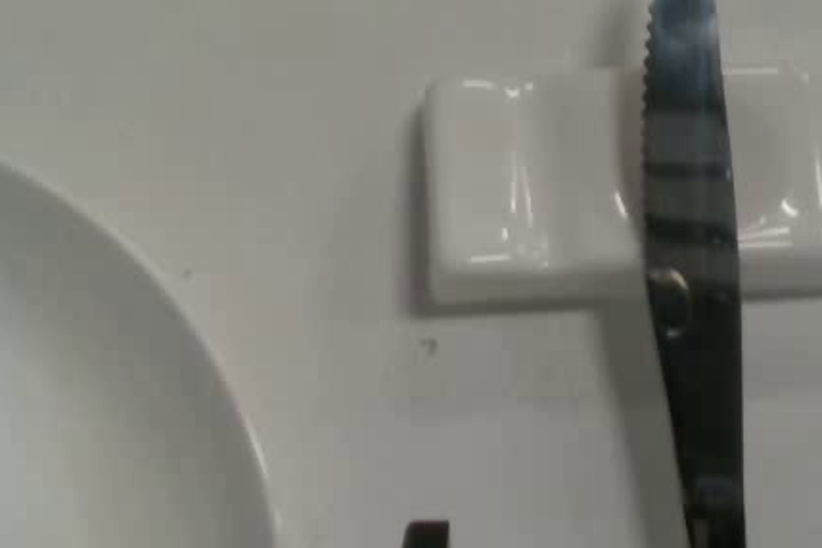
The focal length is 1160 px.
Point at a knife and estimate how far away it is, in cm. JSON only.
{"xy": [688, 169], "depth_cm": 20.7}
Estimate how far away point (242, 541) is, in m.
0.200
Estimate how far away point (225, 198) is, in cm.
22.3
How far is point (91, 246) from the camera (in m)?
0.201
